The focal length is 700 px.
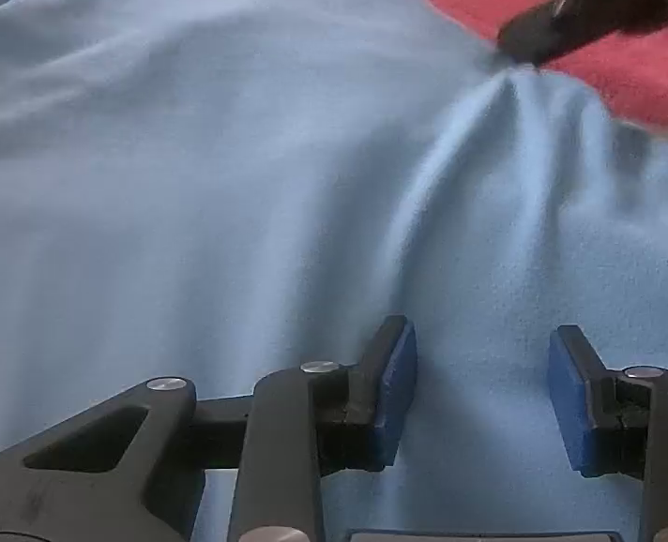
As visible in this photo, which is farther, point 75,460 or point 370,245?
point 370,245

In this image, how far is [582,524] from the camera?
130mm

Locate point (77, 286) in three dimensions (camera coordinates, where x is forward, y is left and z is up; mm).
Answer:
(176, 68, -6)

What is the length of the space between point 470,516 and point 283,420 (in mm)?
61

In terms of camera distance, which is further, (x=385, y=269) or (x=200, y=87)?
(x=200, y=87)

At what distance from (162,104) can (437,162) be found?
0.315ft

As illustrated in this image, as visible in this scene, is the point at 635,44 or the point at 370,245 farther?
the point at 635,44

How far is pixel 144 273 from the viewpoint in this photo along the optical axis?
17.9 cm

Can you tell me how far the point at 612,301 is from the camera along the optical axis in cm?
16.8

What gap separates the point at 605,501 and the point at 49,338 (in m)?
0.134

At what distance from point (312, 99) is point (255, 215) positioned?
0.056 m

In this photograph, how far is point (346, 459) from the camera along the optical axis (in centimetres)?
10.2

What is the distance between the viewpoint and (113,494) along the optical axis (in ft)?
0.241

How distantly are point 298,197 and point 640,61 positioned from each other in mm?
181

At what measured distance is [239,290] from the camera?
175 mm

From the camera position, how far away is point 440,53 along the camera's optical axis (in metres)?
0.252

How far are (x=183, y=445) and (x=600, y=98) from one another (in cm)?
20.2

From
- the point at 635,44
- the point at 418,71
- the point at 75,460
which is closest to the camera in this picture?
the point at 75,460

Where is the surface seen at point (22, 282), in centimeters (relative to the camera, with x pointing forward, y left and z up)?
(17.7, 8.5, -0.5)

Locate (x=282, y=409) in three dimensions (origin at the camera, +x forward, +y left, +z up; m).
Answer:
(0.093, 0.007, -0.019)

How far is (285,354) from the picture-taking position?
16.1 centimetres

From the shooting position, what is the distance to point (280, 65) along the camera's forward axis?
0.791 feet

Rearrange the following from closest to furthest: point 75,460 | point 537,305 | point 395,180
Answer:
point 75,460
point 537,305
point 395,180
